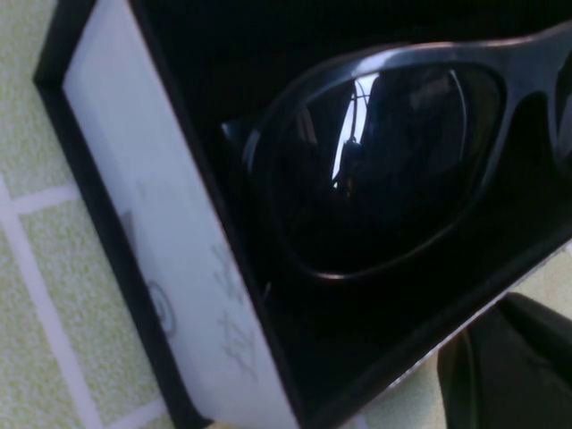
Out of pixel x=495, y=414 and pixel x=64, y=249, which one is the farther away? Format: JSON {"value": "pixel x=64, y=249"}
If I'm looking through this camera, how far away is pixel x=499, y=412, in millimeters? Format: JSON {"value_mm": 64}
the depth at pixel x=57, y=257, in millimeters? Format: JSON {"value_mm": 100}
